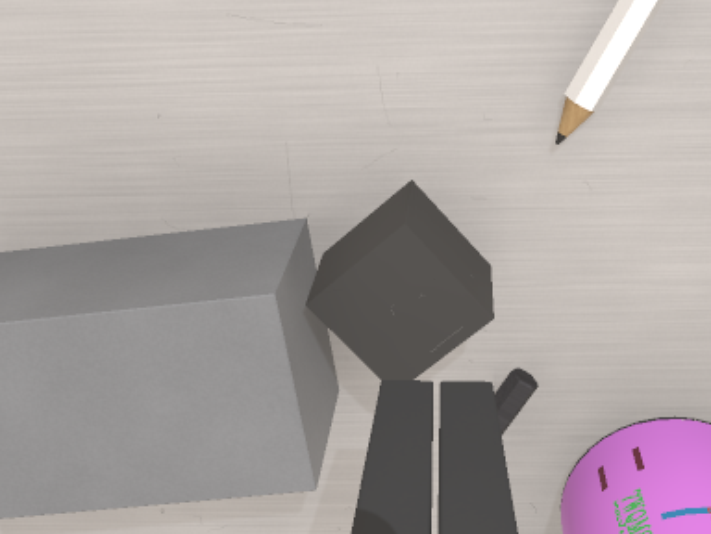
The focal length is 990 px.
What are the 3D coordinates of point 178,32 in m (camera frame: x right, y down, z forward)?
(-0.038, -0.050, 0.215)

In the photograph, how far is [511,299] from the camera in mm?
232

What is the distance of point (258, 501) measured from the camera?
0.262m

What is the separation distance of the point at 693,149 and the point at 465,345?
0.070 metres

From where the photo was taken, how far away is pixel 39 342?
20.0 cm

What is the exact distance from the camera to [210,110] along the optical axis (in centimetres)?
22.1

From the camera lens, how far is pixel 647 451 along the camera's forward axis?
225 mm

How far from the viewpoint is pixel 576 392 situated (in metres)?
0.240

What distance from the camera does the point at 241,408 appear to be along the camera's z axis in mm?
201

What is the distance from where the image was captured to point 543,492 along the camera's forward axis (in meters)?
0.252

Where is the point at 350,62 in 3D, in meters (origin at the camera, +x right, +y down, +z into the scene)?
(-0.001, -0.044, 0.213)
